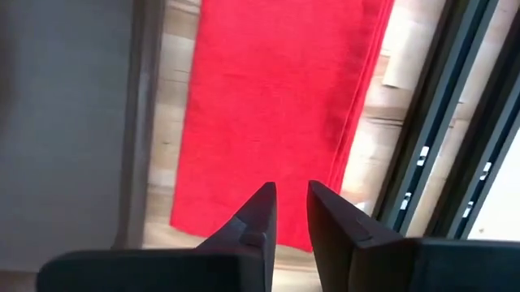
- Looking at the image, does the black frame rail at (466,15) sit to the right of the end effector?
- Yes
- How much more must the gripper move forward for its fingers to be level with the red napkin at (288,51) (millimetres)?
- 82 millimetres more.
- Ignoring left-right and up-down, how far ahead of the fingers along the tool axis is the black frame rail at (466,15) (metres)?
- About 0.090 metres along the axis.
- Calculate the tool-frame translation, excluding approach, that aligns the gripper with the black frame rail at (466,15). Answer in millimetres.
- It's 118 millimetres right and 76 millimetres up.
